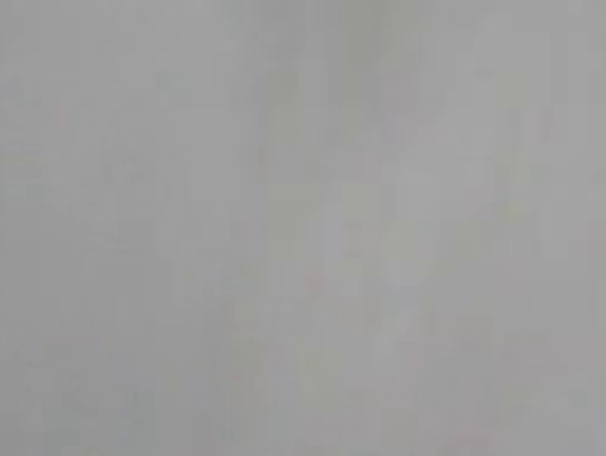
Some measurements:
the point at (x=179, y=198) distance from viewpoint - 137 millimeters
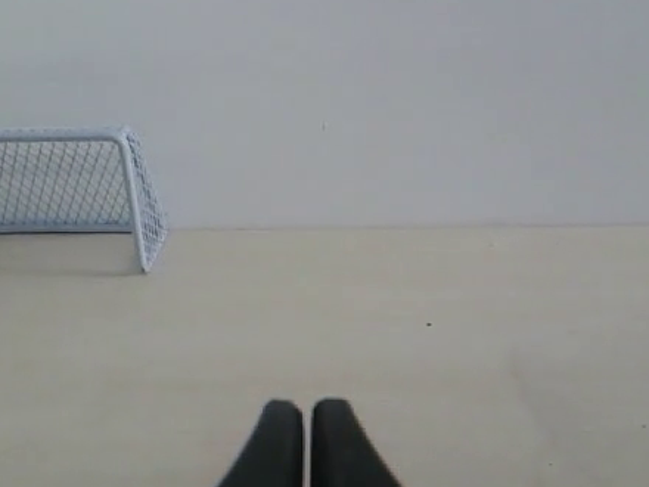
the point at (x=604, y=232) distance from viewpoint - 675 millimeters
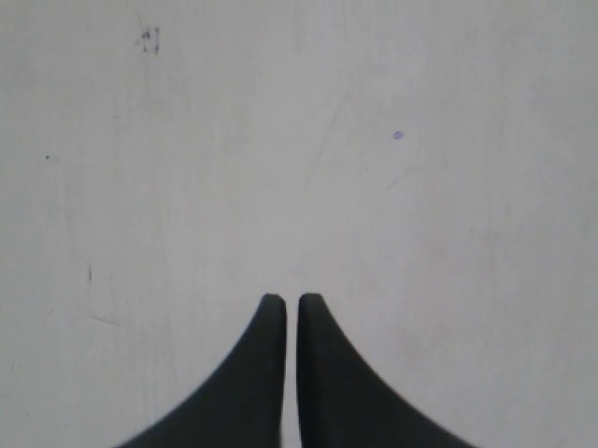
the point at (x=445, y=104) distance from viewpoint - 231 millimeters
